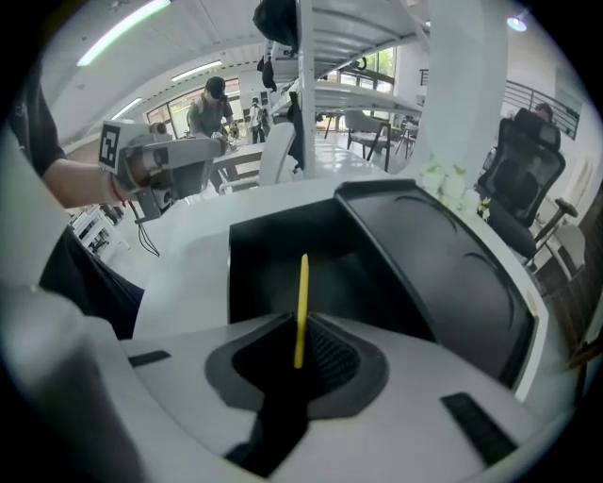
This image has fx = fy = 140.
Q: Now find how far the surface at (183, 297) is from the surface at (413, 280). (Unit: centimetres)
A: ~26.2cm.
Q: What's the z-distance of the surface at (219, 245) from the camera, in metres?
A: ~0.220m.
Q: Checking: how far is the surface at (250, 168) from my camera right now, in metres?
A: ~1.632m.
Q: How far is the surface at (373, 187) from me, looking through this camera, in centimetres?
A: ~16.7cm.
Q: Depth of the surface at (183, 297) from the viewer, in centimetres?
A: ~15.5cm.
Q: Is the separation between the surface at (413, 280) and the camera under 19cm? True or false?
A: True.
